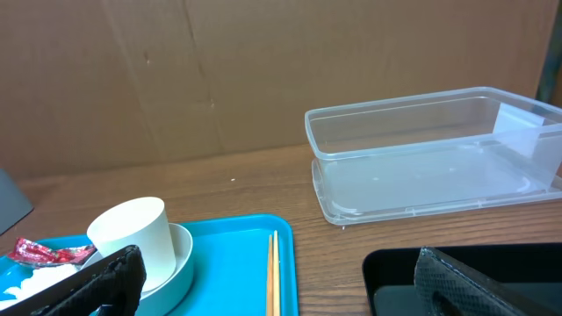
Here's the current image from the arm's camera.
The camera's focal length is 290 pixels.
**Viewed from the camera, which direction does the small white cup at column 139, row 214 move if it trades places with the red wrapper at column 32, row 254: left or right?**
Left

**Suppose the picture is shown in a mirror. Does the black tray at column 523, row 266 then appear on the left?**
Yes

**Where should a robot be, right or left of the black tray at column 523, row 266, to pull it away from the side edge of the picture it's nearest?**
Left

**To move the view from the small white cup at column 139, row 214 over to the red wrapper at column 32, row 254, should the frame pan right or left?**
Left

